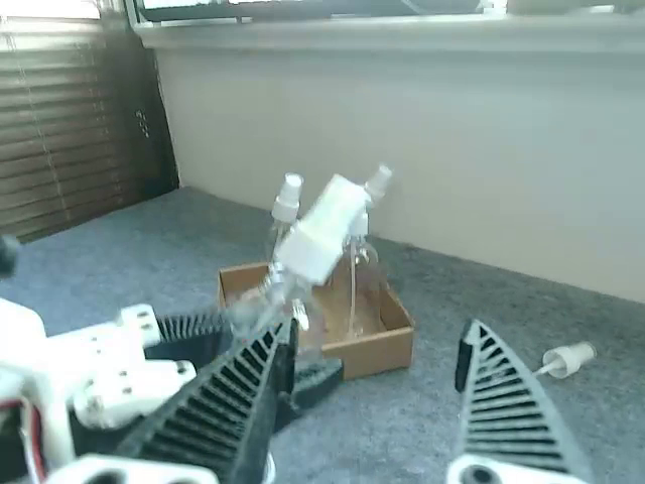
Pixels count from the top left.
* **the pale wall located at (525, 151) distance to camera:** 0.457 m
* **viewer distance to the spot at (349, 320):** 0.444 m
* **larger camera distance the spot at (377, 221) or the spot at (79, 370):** the spot at (377, 221)
